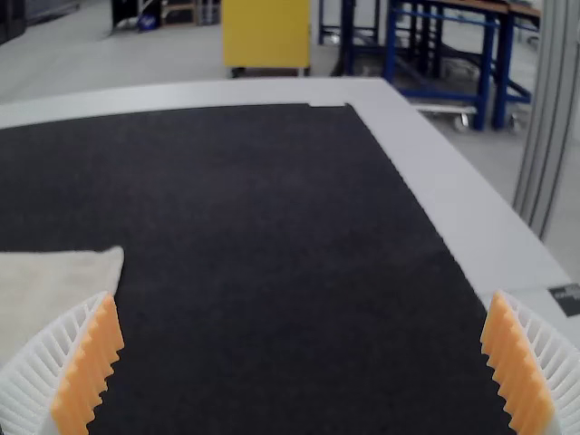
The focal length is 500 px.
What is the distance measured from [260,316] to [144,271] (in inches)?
5.02

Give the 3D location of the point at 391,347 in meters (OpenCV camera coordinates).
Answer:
(0.073, 0.092, 0.371)

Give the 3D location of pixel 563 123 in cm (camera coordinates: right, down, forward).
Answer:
(64.0, -25.2, 101.3)

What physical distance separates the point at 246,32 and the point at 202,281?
3264 millimetres

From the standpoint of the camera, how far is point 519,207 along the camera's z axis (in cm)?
121.3

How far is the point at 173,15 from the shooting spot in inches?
228.16

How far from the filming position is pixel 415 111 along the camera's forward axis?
0.93m

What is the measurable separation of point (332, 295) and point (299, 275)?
42mm

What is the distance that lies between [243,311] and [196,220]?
0.17 meters

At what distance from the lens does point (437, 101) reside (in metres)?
3.32

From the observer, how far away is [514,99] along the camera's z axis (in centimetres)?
322.0

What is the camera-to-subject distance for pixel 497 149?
2.86 metres

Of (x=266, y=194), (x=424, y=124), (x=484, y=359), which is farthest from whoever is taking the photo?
(x=424, y=124)

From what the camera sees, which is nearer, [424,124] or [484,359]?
[484,359]

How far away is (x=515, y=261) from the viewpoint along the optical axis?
478 mm

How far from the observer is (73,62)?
4332 millimetres

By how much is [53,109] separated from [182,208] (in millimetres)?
630

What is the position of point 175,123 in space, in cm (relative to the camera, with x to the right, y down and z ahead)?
(-21.1, -18.2, 83.0)

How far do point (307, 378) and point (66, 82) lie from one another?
13.294 feet

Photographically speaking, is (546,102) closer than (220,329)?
No

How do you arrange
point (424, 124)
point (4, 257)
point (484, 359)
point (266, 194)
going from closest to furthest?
point (484, 359), point (4, 257), point (266, 194), point (424, 124)

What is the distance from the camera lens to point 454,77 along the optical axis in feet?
12.82

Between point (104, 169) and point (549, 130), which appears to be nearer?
point (104, 169)
